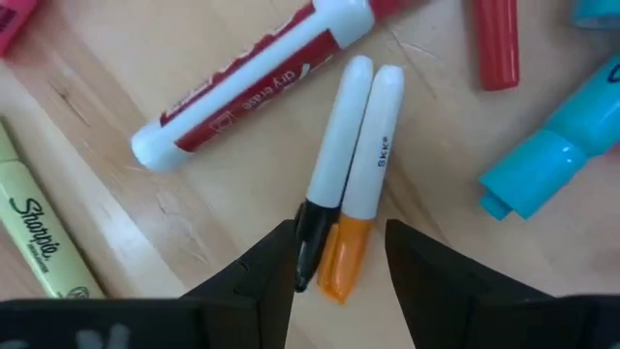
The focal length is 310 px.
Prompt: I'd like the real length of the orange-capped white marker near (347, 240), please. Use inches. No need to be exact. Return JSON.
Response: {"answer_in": 3}

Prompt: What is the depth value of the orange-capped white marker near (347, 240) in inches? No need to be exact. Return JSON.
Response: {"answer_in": 4}

